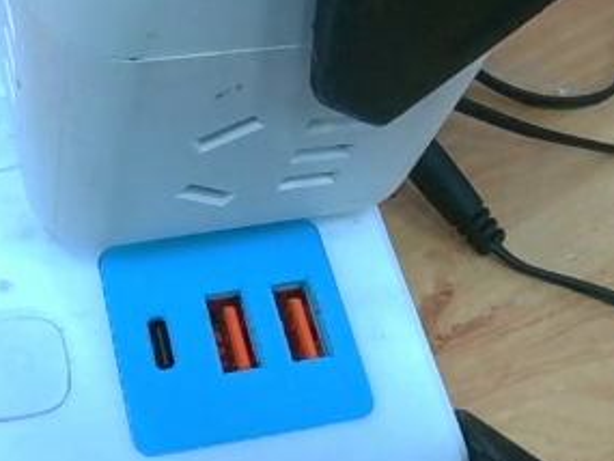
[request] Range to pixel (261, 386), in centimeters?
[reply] roughly 12.6 cm
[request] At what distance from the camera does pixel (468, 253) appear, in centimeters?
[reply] roughly 18.6 cm
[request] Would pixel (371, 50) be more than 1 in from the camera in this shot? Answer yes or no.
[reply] yes
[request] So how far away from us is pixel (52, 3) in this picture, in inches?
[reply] roughly 3.5 in
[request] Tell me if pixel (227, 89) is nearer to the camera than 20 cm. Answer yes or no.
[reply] yes
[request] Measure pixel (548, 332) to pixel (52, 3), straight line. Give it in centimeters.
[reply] roughly 12.1 cm
